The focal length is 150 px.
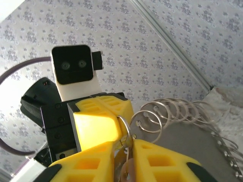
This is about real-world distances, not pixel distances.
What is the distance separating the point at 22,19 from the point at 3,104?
38.1 centimetres

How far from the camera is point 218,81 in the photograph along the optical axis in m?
0.76

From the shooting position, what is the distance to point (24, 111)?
0.23m

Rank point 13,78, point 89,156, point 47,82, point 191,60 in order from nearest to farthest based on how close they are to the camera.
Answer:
point 89,156 → point 47,82 → point 13,78 → point 191,60

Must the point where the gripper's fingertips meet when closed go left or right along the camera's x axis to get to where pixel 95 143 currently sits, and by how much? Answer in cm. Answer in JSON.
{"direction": "left", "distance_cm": 2.0}

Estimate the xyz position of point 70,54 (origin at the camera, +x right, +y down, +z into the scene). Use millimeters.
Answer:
(-56, -40, 160)

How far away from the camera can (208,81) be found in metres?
0.82

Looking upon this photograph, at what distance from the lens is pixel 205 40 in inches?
24.05

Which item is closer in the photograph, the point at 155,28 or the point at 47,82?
the point at 47,82

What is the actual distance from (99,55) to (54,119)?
90 millimetres

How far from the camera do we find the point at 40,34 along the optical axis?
0.66m

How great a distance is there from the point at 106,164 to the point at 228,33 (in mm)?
626

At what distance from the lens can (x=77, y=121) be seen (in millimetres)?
111

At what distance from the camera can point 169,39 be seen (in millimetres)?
758

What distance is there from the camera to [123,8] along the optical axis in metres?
0.72

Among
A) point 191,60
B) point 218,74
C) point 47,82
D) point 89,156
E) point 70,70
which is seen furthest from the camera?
point 191,60

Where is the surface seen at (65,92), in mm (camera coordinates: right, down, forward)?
(-64, 1, 165)

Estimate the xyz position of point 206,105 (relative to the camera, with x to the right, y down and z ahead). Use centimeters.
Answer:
(42.3, 7.0, 73.4)

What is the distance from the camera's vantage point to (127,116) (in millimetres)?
113

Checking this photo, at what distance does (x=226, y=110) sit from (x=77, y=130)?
700 mm

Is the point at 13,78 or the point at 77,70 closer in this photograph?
the point at 77,70

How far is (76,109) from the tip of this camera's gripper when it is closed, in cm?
5.2

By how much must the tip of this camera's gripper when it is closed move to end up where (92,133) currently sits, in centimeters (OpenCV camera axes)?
(-2.2, -0.5, 1.2)

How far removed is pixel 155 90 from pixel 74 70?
2.205 ft

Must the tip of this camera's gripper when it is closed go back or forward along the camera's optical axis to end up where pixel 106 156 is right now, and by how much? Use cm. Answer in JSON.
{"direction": "back", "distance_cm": 2.3}

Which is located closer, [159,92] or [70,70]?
[70,70]
